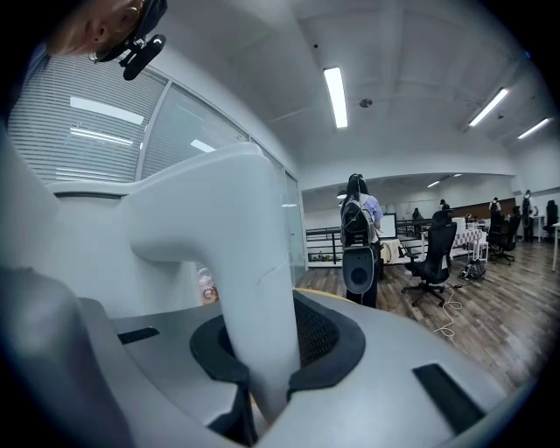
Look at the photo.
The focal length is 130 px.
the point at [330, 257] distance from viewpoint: 3.84 m
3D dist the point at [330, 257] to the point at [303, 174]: 2.55 m
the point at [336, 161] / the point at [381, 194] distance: 2.25 m
